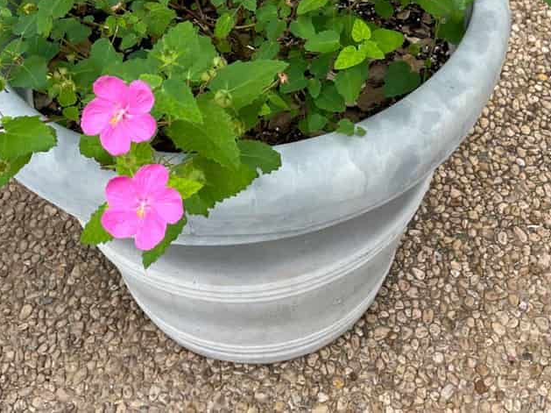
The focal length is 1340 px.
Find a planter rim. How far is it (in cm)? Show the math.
Location: (316, 160)
Endpoints: (40, 195), (491, 89)
Apparent size = √((491 − 40)² + (195 − 89)²) = 463 px
Real size ≈ 47.1 cm
Depth = focal length × real size ÷ apparent size = 1340 × 47.1 ÷ 463 = 136.3 cm
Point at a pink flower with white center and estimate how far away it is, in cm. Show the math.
Location: (141, 206)
Endpoints: (116, 238), (167, 169)
Apparent size = √((167 − 116)² + (238 − 169)²) = 86 px
Real size ≈ 7.2 cm
Depth = focal length × real size ÷ apparent size = 1340 × 7.2 ÷ 86 = 112.2 cm
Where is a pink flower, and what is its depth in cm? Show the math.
Location: (119, 113)
Endpoints: (118, 78), (121, 153)
Apparent size = √((121 − 118)² + (153 − 78)²) = 75 px
Real size ≈ 6.4 cm
Depth = focal length × real size ÷ apparent size = 1340 × 6.4 ÷ 75 = 114.3 cm
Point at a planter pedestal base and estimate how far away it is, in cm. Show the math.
Location: (269, 285)
Endpoints: (145, 311), (392, 259)
Apparent size = √((392 − 145)² + (311 − 259)²) = 252 px
Real size ≈ 29.9 cm
Depth = focal length × real size ÷ apparent size = 1340 × 29.9 ÷ 252 = 159.0 cm
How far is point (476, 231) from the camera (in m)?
1.971
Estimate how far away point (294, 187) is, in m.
1.328
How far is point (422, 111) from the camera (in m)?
1.388
